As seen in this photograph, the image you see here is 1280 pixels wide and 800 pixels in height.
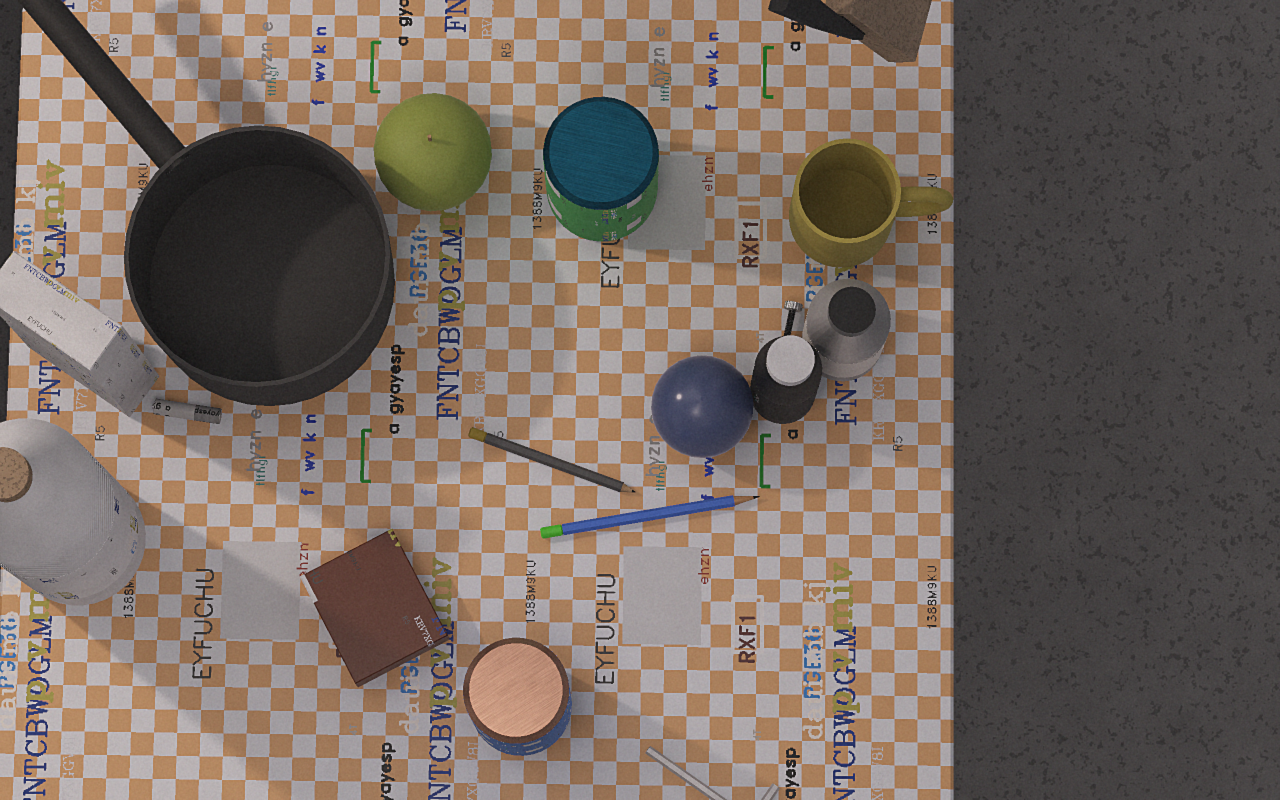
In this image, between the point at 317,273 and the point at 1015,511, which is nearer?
the point at 317,273

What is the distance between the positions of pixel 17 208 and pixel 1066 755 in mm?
1129

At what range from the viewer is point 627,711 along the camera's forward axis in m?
2.497

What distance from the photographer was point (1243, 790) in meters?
3.244

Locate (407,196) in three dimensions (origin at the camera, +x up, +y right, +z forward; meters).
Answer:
(0.133, -0.152, 2.501)

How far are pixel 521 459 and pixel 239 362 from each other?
197 mm

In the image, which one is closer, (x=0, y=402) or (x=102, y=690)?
(x=102, y=690)

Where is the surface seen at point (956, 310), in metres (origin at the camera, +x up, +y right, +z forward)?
(0.077, 0.273, 3.309)

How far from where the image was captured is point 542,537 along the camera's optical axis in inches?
98.81

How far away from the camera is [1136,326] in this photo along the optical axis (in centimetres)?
330.7

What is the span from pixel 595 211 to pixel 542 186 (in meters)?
0.113

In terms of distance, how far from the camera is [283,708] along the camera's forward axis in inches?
98.30

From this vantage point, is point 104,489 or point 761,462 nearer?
point 104,489

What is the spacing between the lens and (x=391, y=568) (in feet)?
8.148

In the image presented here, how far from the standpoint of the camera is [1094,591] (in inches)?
128.77

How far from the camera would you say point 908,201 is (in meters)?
2.482

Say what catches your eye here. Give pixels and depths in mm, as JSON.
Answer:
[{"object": "mug", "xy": [853, 202], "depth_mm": 2547}, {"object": "pencil", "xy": [643, 515], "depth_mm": 2511}]

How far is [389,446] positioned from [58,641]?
25.0cm
